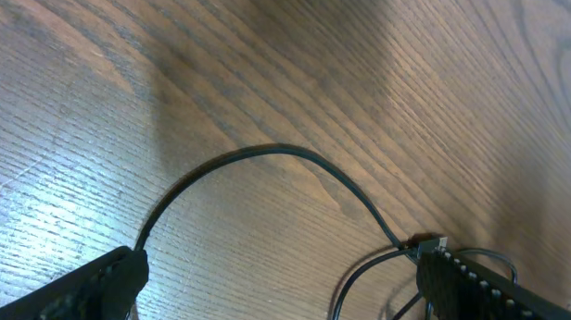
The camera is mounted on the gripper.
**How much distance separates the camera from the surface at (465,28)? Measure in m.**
0.246 meters

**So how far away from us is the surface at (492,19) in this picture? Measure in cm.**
25.5 centimeters

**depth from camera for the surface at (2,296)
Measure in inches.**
6.4 inches

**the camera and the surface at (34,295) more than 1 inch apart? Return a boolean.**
true

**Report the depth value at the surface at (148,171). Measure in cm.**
17.7 centimeters

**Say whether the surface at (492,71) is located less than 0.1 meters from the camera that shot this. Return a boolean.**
false

